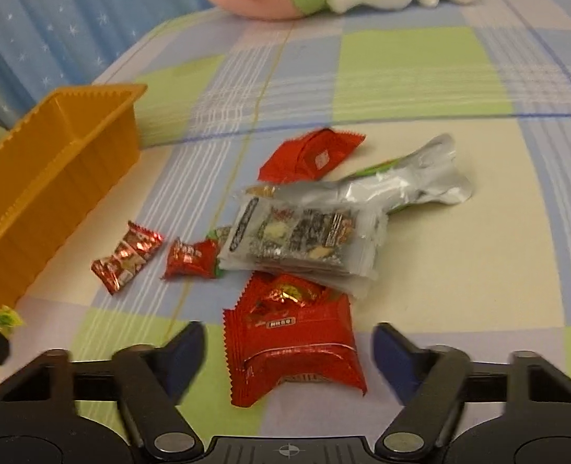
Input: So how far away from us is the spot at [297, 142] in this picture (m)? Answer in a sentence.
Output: The spot at [297, 142] lies at roughly 0.261 metres from the camera.
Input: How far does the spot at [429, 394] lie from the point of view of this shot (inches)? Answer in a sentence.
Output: The spot at [429, 394] has a depth from the camera of 2.8 inches.
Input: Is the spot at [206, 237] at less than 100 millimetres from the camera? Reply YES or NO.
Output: NO
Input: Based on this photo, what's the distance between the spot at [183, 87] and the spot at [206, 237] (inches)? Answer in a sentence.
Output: A straight line from the spot at [183, 87] to the spot at [206, 237] would be 10.3 inches long.
